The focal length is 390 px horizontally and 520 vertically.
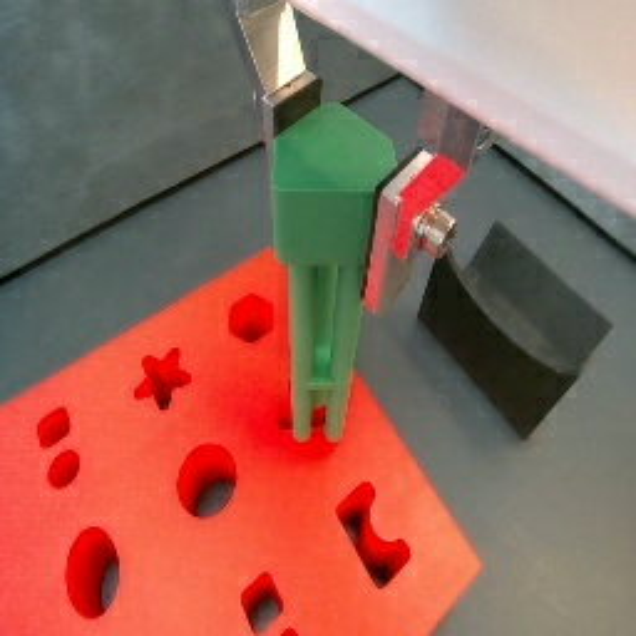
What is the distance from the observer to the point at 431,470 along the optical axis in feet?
0.964

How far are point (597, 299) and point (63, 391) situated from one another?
0.466 meters

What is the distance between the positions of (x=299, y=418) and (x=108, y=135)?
31.8 centimetres

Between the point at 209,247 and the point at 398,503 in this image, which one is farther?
the point at 209,247

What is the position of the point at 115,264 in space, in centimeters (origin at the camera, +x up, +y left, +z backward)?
(4.1, 19.0, -37.6)

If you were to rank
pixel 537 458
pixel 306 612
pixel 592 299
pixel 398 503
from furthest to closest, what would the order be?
pixel 592 299, pixel 537 458, pixel 398 503, pixel 306 612

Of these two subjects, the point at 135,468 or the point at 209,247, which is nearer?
the point at 135,468

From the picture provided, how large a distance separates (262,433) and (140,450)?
0.248 ft

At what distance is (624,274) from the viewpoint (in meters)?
0.397

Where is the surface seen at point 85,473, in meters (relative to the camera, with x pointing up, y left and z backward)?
(-0.069, 0.136, -0.233)

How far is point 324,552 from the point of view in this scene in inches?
8.58

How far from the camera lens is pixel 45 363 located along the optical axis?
0.323 meters

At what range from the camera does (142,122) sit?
402 millimetres

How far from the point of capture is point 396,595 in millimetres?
209

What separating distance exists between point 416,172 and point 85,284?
34.7 centimetres

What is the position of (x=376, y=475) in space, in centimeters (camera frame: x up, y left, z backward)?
(-7.2, -4.1, -24.0)

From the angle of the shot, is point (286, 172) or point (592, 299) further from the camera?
point (592, 299)

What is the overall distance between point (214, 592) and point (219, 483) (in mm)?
76

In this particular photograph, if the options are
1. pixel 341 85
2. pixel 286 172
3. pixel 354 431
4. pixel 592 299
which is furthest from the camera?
pixel 341 85

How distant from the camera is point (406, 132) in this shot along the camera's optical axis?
1.632 ft

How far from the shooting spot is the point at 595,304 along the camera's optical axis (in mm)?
376

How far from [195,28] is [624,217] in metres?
0.478

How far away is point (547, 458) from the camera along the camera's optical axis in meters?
0.301
